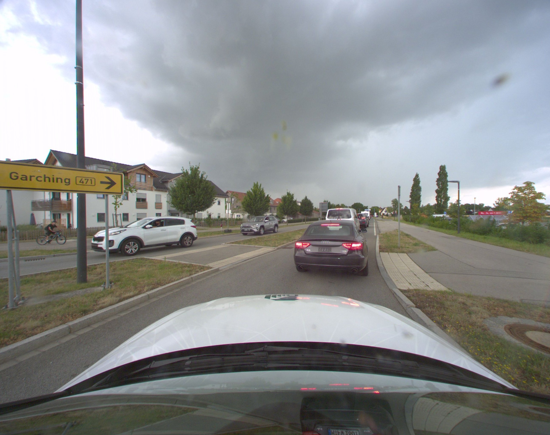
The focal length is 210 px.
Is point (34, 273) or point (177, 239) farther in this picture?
point (177, 239)

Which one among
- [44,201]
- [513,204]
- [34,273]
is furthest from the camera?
[44,201]

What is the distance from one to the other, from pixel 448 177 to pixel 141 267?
83.8m

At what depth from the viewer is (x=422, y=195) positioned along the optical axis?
222 ft

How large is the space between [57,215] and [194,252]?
102ft

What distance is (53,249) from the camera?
37.0 feet

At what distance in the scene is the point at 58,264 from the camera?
23.2 ft

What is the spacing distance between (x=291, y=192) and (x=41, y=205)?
1527 inches

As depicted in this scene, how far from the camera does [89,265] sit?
635cm

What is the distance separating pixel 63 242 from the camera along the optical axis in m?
13.7

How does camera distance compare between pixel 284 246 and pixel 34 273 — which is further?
pixel 284 246

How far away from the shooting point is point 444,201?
212 feet

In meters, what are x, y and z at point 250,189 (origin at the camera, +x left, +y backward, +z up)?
(4.27, -31.46, 3.96)

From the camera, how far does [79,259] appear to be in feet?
26.4

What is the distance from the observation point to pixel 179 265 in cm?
623

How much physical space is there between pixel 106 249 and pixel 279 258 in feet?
22.5

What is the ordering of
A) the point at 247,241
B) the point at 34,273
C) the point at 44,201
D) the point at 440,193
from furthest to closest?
the point at 440,193
the point at 44,201
the point at 247,241
the point at 34,273

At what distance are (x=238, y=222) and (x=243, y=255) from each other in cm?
3681

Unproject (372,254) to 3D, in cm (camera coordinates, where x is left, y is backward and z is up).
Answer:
(-356, -784, -142)

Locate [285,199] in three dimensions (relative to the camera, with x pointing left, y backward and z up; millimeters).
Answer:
(-1396, -41951, 3417)

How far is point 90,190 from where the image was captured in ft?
13.1

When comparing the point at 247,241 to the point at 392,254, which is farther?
the point at 247,241

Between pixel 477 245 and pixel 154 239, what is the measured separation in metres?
15.3
